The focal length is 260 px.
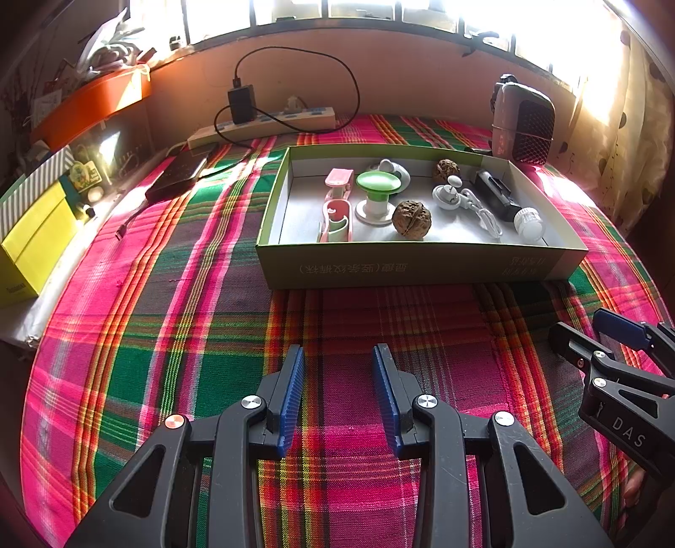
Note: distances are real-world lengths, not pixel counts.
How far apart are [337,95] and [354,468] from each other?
55.4cm

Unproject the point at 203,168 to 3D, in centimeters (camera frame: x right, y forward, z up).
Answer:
(-17.8, 28.6, 15.6)

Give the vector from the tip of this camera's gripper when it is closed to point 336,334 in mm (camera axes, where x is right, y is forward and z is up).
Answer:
(0, 6, 9)

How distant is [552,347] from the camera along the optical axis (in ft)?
0.40

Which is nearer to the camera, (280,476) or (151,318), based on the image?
(280,476)

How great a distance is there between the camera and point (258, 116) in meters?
0.37

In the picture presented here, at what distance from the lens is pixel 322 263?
136 millimetres

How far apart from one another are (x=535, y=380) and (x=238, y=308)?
18.2cm

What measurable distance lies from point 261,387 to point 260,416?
15 millimetres

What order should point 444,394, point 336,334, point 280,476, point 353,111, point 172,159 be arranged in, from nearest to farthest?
point 280,476 < point 444,394 < point 336,334 < point 172,159 < point 353,111

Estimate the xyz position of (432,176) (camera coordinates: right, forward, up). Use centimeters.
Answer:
(9.2, 22.5, 10.7)

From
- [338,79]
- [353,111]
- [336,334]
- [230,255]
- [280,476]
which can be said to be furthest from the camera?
[353,111]

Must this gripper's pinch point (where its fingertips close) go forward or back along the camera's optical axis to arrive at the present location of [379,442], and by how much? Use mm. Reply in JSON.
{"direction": "back", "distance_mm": 30}

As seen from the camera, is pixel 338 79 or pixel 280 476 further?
pixel 338 79

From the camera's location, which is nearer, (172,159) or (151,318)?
(151,318)

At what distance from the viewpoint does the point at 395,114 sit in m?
0.44

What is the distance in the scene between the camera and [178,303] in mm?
151

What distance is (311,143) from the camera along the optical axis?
0.32 meters

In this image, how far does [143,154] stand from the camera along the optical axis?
368 mm

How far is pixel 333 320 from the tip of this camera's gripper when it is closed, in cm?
2.0

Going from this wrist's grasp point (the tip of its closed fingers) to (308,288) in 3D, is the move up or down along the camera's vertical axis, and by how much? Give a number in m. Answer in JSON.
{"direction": "up", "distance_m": 0.033}

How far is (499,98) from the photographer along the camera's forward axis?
0.23 metres

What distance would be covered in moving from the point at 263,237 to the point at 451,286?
0.383ft

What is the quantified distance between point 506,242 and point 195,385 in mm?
243

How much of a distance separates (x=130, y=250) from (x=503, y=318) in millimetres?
315

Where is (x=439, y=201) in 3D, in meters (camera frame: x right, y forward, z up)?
(0.086, 0.198, 0.072)

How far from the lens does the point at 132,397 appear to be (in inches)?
4.26
